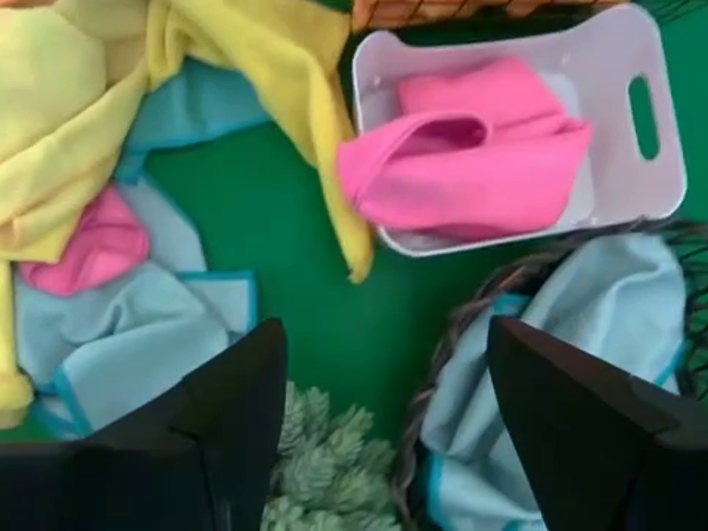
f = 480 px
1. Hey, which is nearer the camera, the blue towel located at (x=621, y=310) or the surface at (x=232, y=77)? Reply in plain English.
I'd say the blue towel located at (x=621, y=310).
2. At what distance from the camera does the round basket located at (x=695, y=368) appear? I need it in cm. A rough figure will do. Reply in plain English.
Roughly 36 centimeters.
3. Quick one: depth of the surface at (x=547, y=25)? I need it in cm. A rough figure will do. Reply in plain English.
Roughly 37 centimeters.
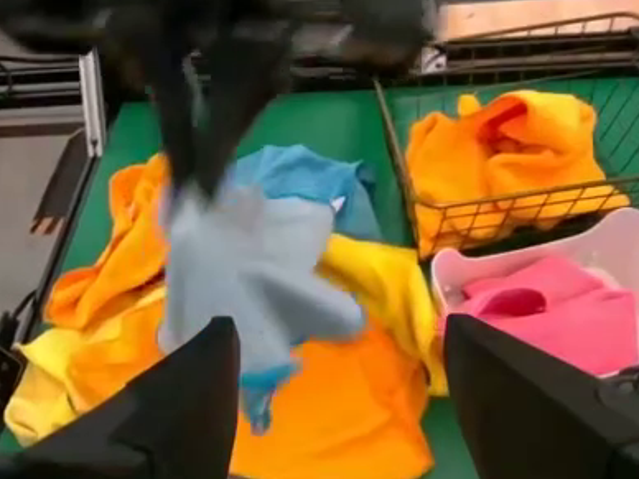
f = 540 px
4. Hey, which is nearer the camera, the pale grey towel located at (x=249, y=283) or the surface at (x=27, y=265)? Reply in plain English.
I'd say the pale grey towel located at (x=249, y=283).
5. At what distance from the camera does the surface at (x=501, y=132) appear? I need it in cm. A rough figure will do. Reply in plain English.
Roughly 52 centimeters.
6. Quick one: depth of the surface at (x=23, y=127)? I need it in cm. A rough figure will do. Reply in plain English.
Roughly 205 centimeters.
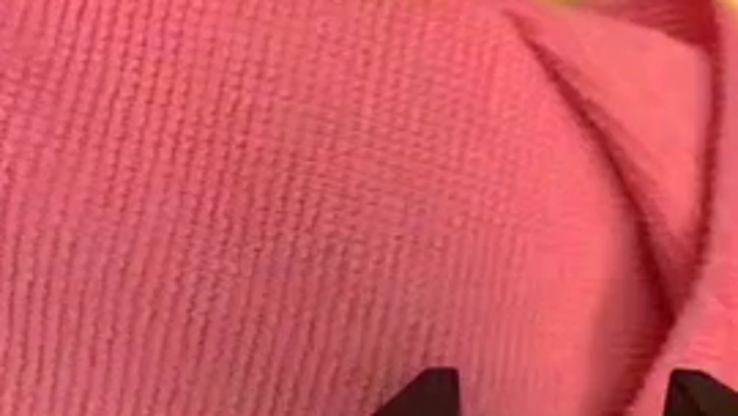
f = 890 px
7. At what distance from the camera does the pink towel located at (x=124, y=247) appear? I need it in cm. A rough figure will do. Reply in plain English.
Roughly 11 centimeters.
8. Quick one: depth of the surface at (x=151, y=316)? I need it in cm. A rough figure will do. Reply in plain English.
Roughly 11 centimeters.
